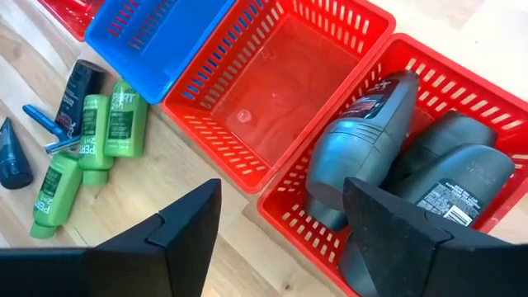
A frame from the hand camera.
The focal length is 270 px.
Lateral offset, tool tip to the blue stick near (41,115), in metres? For the blue stick near (41,115): 0.283 metres left.
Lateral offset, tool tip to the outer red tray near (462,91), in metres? For the outer red tray near (462,91): 0.118 metres right.
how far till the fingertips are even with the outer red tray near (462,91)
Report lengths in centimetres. Approximately 7.8 centimetres.
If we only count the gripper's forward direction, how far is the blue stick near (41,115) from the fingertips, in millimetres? 225 millimetres more.
